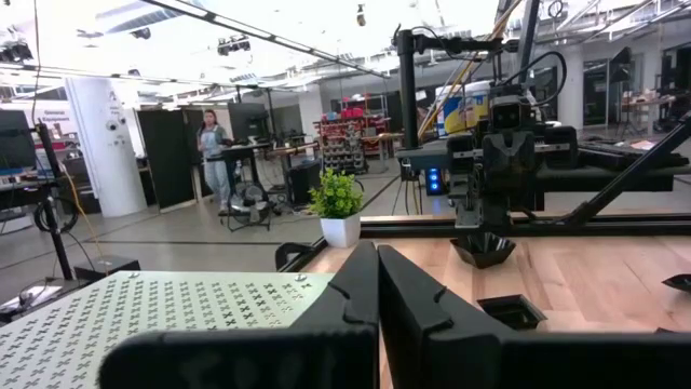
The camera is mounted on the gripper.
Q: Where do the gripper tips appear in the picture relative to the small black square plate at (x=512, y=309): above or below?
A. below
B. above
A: B
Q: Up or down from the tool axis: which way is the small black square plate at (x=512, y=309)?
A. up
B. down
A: B
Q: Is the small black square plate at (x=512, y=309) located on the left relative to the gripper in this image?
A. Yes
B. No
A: B
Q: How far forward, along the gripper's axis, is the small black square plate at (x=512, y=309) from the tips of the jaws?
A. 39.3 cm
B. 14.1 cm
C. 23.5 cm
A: C
